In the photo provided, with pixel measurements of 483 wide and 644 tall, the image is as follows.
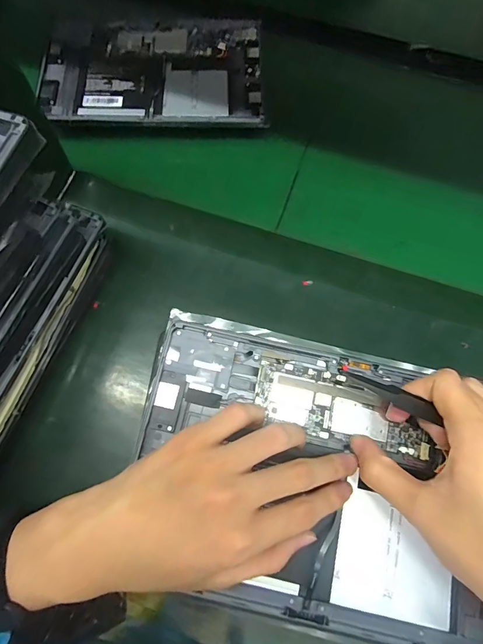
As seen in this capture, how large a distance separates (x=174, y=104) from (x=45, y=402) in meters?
0.35

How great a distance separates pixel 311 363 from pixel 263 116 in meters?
0.30

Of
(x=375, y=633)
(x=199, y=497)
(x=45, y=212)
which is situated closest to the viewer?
(x=199, y=497)

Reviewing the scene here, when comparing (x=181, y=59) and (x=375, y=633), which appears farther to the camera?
(x=181, y=59)

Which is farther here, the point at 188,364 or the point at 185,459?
the point at 188,364

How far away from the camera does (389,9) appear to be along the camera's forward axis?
648 millimetres

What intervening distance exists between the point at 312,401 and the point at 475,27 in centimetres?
84.9

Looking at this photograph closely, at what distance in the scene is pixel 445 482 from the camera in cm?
20.2

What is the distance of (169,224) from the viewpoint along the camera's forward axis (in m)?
0.38

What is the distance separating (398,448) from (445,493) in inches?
2.09

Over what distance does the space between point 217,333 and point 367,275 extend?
0.602ft

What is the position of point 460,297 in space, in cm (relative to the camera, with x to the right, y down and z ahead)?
(21.9, -2.5, 36.6)

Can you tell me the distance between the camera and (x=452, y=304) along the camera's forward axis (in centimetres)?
36.3

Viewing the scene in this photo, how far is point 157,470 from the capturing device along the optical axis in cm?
20.8

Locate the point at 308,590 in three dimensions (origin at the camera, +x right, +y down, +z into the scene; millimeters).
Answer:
(42, 166, 227)

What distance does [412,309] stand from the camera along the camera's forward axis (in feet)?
1.17

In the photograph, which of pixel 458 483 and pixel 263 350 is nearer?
pixel 458 483

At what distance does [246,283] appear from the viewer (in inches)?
14.25

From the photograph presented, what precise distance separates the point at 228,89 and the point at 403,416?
0.40 m

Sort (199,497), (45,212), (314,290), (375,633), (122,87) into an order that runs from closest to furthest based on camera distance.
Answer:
1. (199,497)
2. (375,633)
3. (45,212)
4. (314,290)
5. (122,87)

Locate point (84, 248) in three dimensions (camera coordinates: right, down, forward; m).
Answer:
(-0.133, -0.062, 0.310)

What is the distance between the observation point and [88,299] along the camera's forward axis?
0.34 metres

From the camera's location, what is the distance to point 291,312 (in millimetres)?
355
